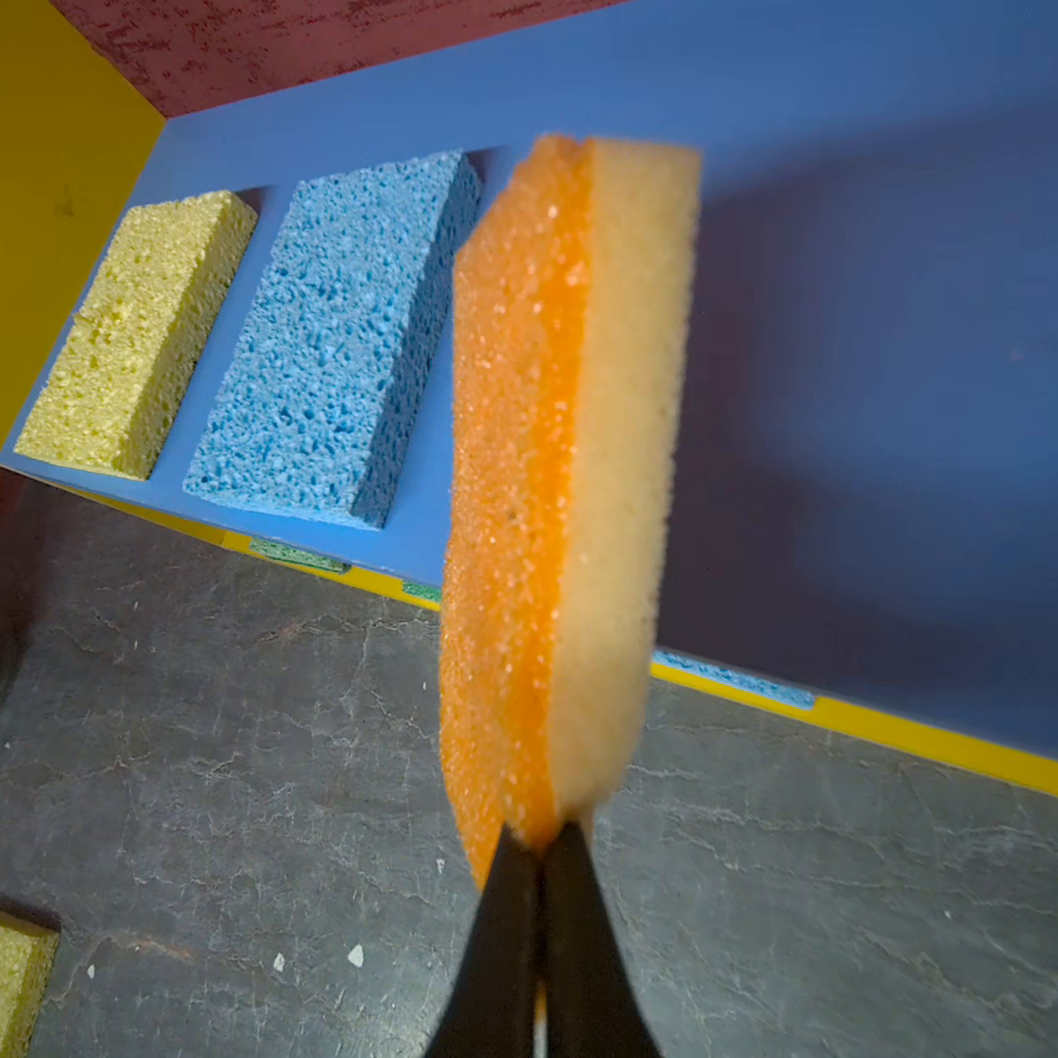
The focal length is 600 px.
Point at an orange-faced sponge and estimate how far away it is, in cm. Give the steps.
Location: (554, 477)
Opposite edges: (516, 839), (588, 138)
Size in pixels = √((588 - 516)² + (839 - 138)²) = 705 px
True size ≈ 8.5 cm
Depth = focal length · true size / size in pixels = 600 · 8.5 / 705 = 7.2 cm
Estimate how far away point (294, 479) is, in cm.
17.7
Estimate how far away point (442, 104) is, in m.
0.231
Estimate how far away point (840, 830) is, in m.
0.227
